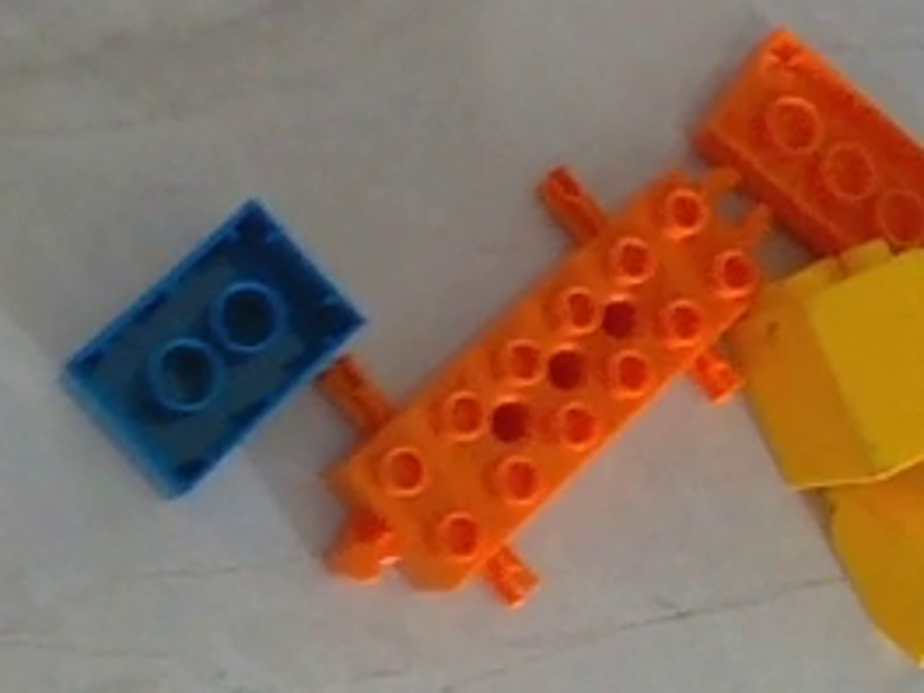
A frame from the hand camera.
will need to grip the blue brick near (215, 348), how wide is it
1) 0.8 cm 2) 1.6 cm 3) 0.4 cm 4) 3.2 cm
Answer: 4
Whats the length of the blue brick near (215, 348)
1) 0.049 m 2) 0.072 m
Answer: 1
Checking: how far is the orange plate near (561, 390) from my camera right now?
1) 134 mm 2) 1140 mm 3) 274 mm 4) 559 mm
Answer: 3
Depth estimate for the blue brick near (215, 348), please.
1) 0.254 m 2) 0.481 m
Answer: 1
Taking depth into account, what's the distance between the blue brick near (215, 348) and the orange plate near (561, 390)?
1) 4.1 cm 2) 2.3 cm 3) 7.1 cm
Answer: 3
